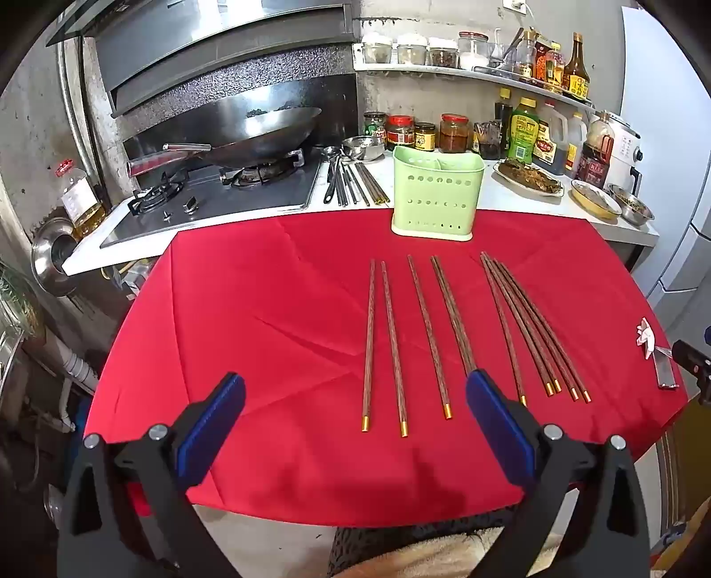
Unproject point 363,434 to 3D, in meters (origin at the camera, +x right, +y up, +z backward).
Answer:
(0.008, -0.132, -0.246)

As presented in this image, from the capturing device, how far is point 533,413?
0.24 metres

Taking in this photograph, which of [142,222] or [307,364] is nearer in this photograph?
[307,364]

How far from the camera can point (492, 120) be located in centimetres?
68.9

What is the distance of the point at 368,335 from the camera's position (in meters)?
0.32

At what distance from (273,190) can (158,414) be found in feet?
1.71

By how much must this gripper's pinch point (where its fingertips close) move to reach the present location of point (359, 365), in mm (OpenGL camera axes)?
(6, -38, -167)

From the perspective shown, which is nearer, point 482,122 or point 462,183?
point 462,183

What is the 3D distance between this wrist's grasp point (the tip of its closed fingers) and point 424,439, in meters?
0.16

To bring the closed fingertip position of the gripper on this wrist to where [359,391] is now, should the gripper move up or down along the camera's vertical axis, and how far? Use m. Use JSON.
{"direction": "down", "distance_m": 0.062}

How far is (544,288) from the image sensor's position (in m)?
0.35

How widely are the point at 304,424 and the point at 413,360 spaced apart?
0.14 meters

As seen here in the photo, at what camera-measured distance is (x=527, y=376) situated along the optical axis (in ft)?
0.87

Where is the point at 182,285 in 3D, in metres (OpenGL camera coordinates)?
(-0.297, 0.025, -0.406)

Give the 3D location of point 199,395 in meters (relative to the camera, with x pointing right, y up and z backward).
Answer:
(-0.186, -0.114, -0.276)

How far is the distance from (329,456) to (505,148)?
97.0 cm

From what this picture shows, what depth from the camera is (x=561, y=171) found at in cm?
67.2

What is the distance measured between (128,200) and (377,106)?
1080 millimetres

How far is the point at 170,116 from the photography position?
25.22 inches

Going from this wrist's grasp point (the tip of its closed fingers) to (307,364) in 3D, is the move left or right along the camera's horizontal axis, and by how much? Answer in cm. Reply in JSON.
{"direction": "left", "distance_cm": 5.3}

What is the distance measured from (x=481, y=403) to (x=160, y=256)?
61.1 centimetres

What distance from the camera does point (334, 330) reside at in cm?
33.0

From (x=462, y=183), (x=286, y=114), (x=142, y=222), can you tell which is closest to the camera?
(x=462, y=183)

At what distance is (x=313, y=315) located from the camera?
1.141 feet

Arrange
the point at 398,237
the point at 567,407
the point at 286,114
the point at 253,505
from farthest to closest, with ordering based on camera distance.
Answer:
1. the point at 286,114
2. the point at 398,237
3. the point at 567,407
4. the point at 253,505

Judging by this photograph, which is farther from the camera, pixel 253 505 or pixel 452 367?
pixel 452 367

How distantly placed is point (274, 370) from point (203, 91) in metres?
0.92
